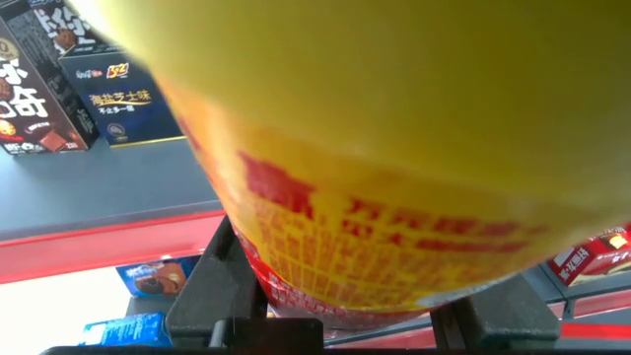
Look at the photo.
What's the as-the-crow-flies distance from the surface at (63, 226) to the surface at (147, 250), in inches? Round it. 3 in
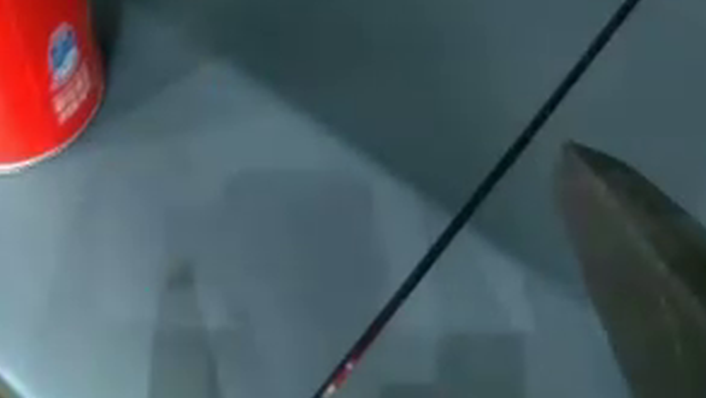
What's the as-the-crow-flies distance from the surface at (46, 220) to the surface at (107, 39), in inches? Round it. 3 in
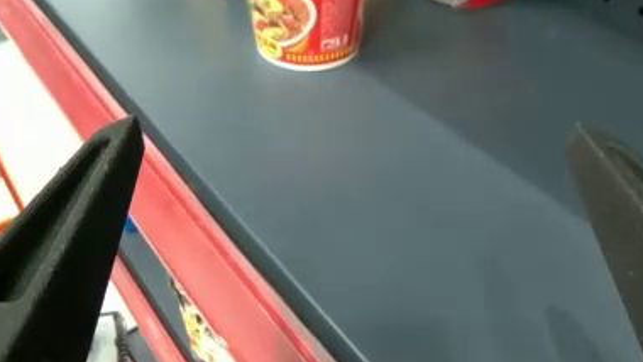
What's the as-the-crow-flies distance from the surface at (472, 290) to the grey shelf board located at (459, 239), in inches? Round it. 1 in
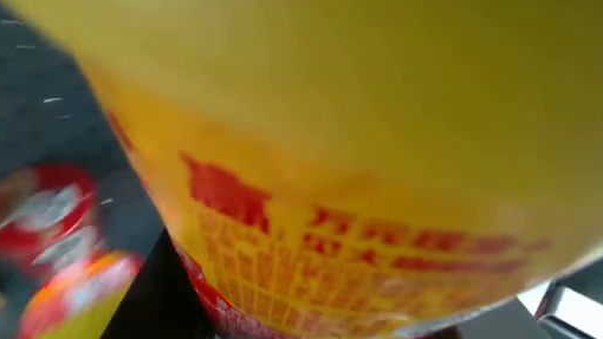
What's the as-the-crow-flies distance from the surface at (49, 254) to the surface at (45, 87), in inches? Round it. 6 in
